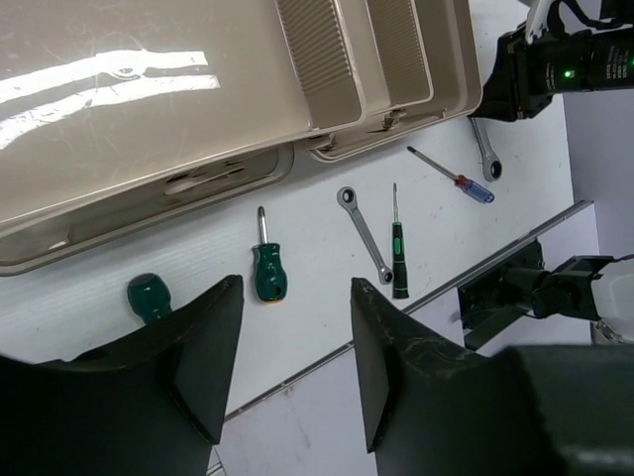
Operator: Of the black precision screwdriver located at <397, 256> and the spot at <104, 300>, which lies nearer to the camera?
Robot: spot at <104, 300>
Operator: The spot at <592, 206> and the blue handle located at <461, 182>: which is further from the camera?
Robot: spot at <592, 206>
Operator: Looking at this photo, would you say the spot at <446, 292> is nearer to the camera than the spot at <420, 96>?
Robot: Nope.
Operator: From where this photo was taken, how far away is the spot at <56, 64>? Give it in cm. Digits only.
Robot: 15.0
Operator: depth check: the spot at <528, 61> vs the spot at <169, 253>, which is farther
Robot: spot at <528, 61>
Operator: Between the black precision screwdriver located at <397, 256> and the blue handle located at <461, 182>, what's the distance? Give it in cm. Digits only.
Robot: 14.9
